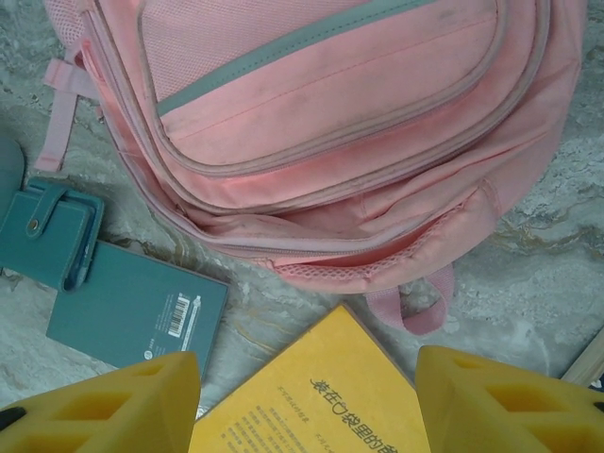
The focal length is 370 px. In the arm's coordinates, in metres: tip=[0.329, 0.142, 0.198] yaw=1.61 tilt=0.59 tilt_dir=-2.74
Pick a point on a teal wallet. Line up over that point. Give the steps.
Teal wallet: at (47, 231)
Going straight down, the gripper lands at: (363, 301)
Gap right in the picture ≈ -0.252 m
Gap up in the picture ≈ 0.058 m
Picture right, in the arm's axes = (cos(yaw), sin(yaw)) = (cos(1.61), sin(1.61)) = (-0.039, 0.999)
Picture up, in the arm's axes = (-sin(yaw), cos(yaw)) = (-0.999, -0.039)
Move = gap right × picture right + gap up × picture up = -0.252 × (-0.039, 0.999) + 0.058 × (-0.999, -0.039) = (-0.048, -0.254) m
New position = tip + move = (0.329, 0.142) + (-0.048, -0.254) = (0.281, -0.112) m
Distance to move = √((-0.048)² + (-0.254)²) = 0.258 m
Already lined up (within 0.02 m)? 0.258 ≥ 0.02, so no
